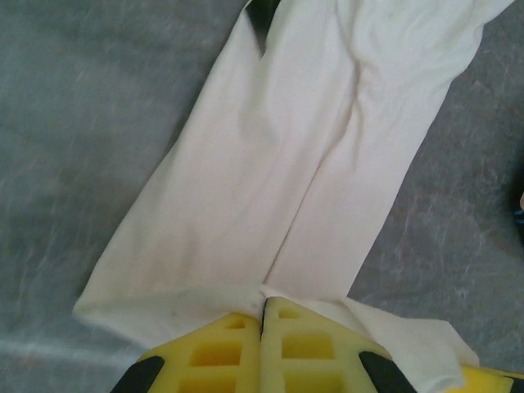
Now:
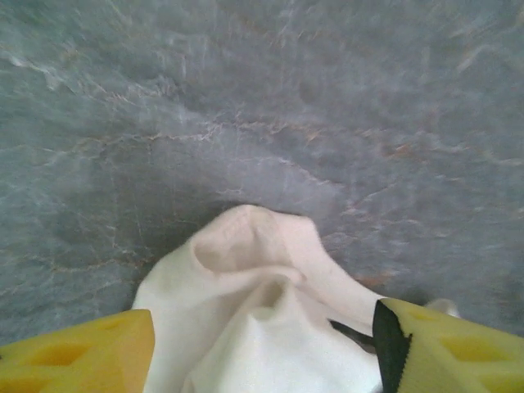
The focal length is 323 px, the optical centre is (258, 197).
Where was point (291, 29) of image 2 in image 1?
out of view
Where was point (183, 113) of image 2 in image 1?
out of view
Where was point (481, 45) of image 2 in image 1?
out of view
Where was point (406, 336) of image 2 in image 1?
on the gripper
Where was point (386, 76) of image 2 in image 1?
out of view
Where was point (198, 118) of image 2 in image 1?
out of view
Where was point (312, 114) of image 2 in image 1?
out of view
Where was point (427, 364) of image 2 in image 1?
on the gripper
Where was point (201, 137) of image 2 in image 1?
out of view
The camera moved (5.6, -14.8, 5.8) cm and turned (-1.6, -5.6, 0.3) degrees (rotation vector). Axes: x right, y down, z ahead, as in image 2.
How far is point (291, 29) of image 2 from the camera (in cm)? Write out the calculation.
Same point in image 1: out of view, so can't triangulate
Depth by eye ≈ 16.8 cm
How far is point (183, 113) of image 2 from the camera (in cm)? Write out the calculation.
Same point in image 1: out of view, so can't triangulate
Depth by eye ≈ 15.4 cm
